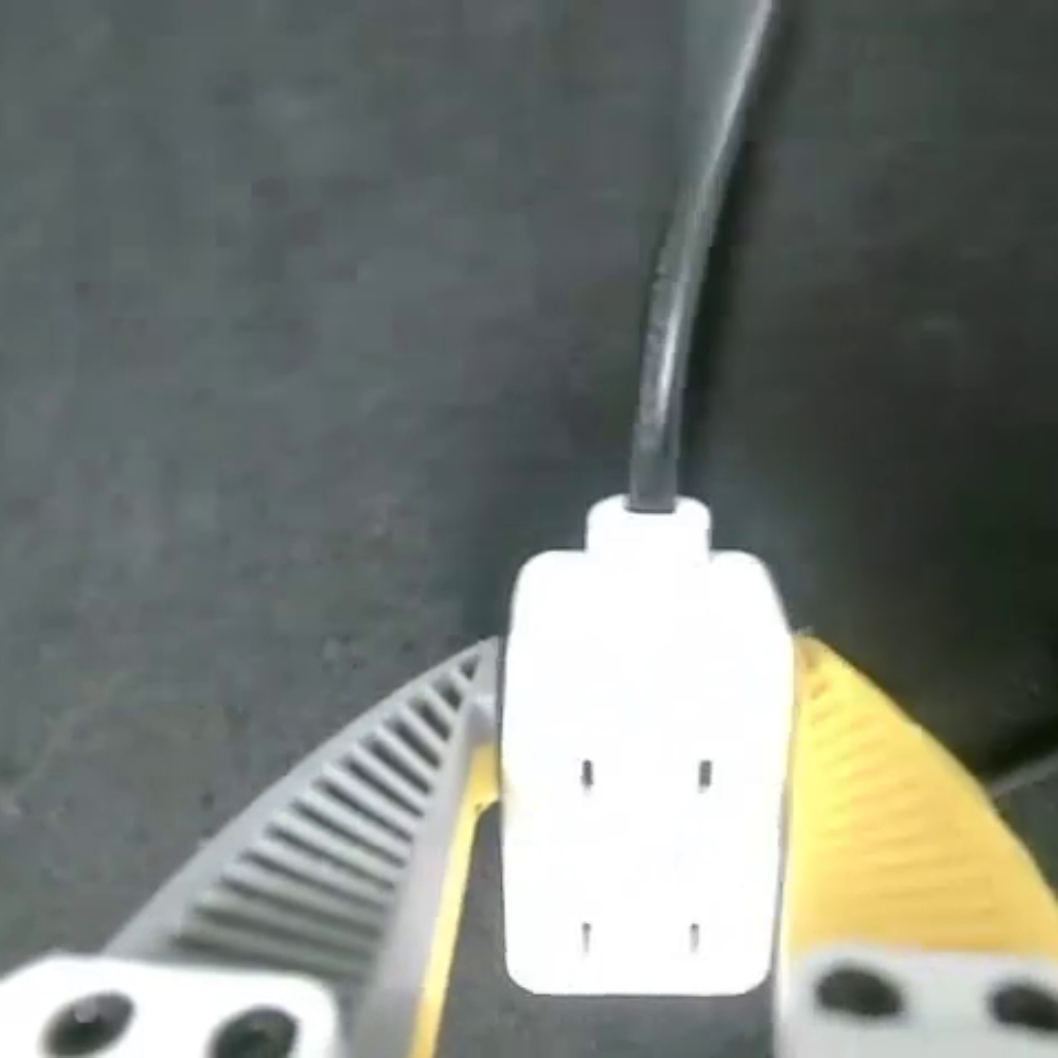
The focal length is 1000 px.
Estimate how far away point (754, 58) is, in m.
0.083
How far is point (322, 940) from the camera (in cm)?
8.2
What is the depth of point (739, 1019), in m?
0.133
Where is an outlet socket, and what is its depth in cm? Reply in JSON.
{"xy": [649, 750], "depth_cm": 9.3}
